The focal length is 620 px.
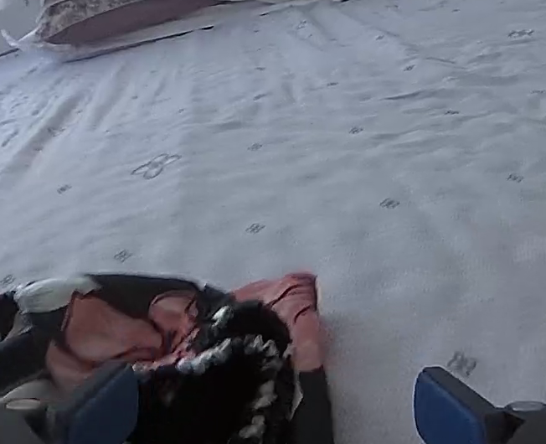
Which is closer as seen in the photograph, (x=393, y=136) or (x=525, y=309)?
(x=525, y=309)

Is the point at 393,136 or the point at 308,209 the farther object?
the point at 393,136

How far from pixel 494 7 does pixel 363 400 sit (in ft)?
2.608

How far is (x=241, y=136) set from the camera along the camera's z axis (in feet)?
1.815

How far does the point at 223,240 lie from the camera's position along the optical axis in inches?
15.06

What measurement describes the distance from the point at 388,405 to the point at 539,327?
0.076 m

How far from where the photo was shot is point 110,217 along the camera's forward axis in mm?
446

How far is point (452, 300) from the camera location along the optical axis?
0.925 ft

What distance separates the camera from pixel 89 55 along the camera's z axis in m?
1.238

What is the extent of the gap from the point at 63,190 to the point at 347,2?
795 mm

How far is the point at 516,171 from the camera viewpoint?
1.254 ft

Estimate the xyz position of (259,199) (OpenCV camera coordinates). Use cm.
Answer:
(-0.9, -1.5, 42.5)

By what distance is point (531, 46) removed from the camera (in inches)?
24.93

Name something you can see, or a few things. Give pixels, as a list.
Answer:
- pants [201, 358]

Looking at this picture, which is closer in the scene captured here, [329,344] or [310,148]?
[329,344]

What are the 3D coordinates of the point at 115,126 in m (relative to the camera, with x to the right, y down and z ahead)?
(-0.173, -0.105, 0.670)

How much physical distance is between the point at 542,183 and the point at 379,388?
0.636ft

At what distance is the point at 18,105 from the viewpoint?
3.184 ft
